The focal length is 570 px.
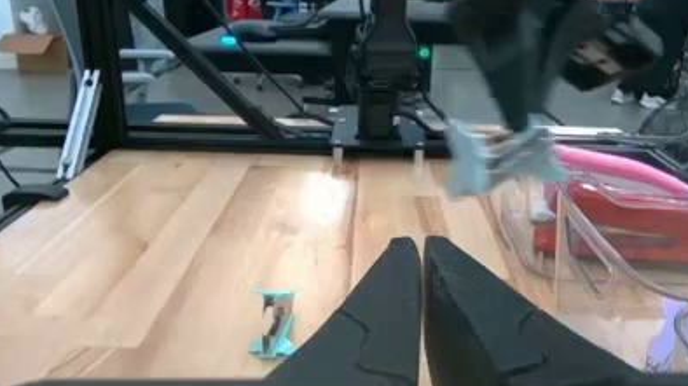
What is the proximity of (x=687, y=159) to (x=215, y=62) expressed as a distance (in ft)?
3.14

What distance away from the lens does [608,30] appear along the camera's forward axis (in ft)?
1.02

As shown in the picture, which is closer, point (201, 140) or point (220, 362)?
point (220, 362)

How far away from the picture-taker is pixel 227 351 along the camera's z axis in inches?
15.29

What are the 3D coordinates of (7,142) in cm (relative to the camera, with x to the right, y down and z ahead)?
(-45.9, -7.0, 79.2)

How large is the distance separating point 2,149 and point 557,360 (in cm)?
89.6

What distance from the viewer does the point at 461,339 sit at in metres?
0.08

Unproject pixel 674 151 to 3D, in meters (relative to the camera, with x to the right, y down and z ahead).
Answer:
(0.439, -0.055, 0.727)

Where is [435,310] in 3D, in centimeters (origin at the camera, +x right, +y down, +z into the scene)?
(1.4, 1.8, 8.7)

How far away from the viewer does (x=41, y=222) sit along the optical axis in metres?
0.57

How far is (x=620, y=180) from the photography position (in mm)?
534

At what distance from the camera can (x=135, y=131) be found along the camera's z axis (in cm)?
80.7

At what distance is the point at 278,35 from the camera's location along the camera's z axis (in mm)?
1344

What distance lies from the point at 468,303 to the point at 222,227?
50.2 centimetres

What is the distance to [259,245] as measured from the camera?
0.53 meters

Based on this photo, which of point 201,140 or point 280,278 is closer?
point 280,278

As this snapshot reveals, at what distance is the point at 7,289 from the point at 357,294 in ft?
1.53

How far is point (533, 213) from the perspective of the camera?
471mm

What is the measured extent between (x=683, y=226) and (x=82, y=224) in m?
0.55

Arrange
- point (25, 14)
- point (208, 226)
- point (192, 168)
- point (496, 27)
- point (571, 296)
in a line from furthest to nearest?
point (25, 14), point (192, 168), point (208, 226), point (571, 296), point (496, 27)

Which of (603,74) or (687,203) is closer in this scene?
(603,74)

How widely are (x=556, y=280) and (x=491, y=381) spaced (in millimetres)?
421

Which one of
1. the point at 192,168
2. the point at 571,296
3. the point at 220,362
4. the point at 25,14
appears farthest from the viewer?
the point at 25,14
